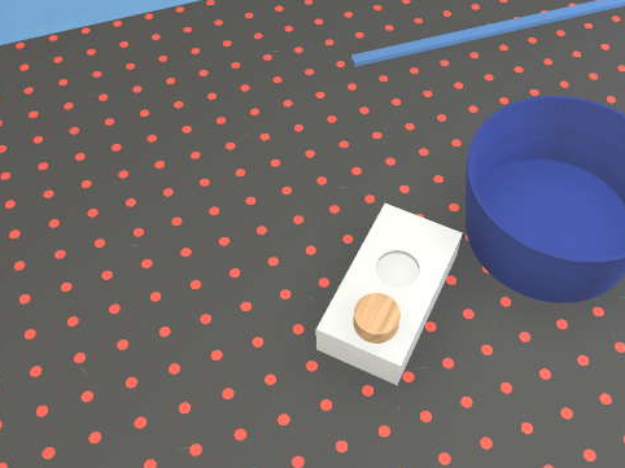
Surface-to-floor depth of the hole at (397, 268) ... 0.4 centimeters
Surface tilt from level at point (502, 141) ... 83°
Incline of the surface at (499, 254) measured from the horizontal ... 83°
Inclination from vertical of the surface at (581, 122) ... 7°
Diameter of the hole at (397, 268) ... 2.9 centimeters
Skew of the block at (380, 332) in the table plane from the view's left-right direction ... 64°
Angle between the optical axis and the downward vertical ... 33°
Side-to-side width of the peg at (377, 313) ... 2.9 centimeters
